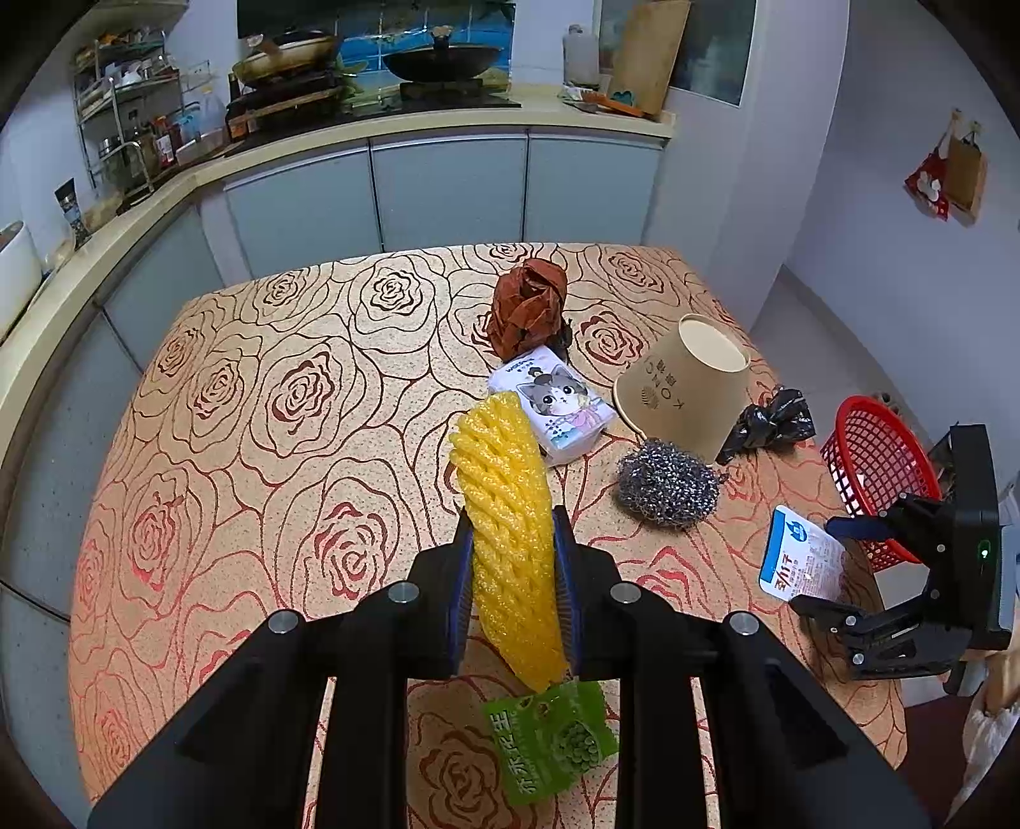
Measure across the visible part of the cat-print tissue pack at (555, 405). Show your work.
Real span ≈ 7.8 cm
Endpoints: (516, 357), (590, 448)
Span in the image = √((590 - 516)² + (448 - 357)²) = 117 px
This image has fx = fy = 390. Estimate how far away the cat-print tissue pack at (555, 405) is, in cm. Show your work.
Distance from the camera = focal length · real span / span in the image = 390 · 7.8 / 117 = 26.0 cm
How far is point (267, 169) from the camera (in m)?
0.610
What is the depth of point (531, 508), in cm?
11.1
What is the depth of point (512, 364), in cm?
26.3
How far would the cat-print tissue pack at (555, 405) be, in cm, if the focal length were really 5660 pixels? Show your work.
Distance from the camera = focal length · real span / span in the image = 5660 · 7.8 / 117 = 377.3 cm
